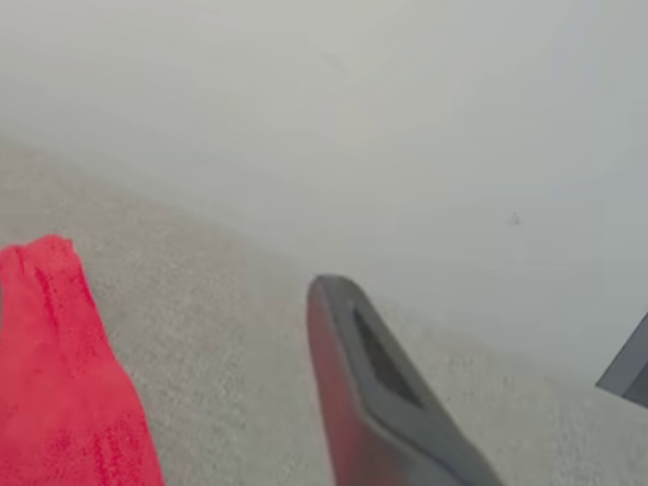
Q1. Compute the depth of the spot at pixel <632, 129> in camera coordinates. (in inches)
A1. 18.8 inches.

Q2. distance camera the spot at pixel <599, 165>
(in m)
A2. 0.493 meters.

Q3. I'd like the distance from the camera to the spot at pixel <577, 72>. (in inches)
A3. 18.3 inches.

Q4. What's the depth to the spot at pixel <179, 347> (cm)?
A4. 28.8 centimeters.

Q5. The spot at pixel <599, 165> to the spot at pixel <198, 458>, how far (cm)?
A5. 32.8 centimeters.

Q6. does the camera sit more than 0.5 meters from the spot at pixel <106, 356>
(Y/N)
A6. N.

